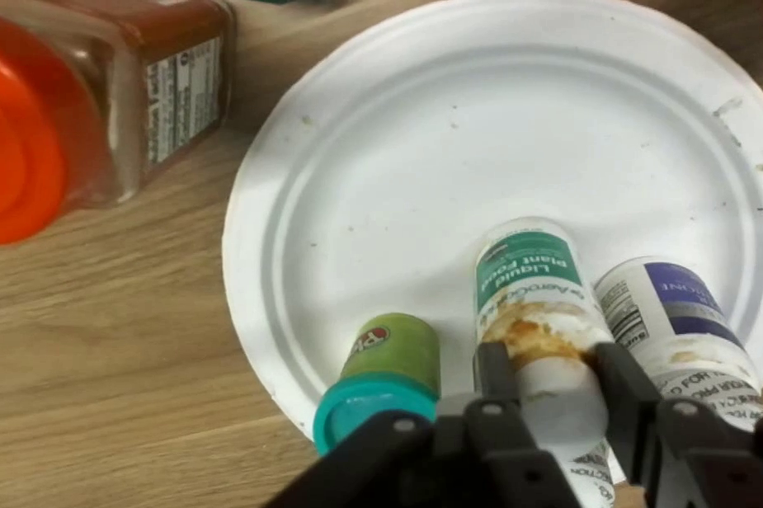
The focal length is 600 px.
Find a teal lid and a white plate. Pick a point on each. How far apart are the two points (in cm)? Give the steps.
Teal lid: pixel (366, 394), depth ≈ 20.9 cm
White plate: pixel (498, 110), depth ≈ 21.0 cm
Gap in the image plane ≈ 10.9 cm
Depth gap = 21.0 - 20.9 = 0.1 cm
Total distance = √(gap in the image plane² + depth gap²) = √(10.9² + 0.1²) = 10.9 cm
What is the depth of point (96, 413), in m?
0.291
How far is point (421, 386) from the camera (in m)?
0.212
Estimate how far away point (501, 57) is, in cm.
18.9
